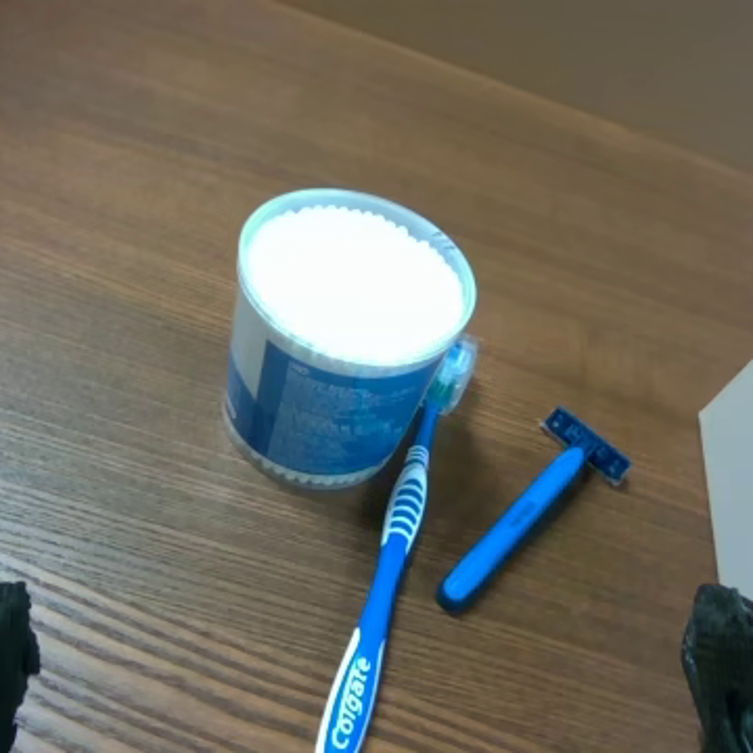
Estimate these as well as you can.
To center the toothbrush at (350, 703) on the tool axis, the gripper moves 0.004 m to the left and 0.112 m down.
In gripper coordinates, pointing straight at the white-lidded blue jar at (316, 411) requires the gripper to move down.
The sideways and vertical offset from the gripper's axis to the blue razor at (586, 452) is 0.098 m to the right and 0.088 m down.
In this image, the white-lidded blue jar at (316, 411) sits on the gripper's left.
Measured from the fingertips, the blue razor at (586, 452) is 0.225 m away.
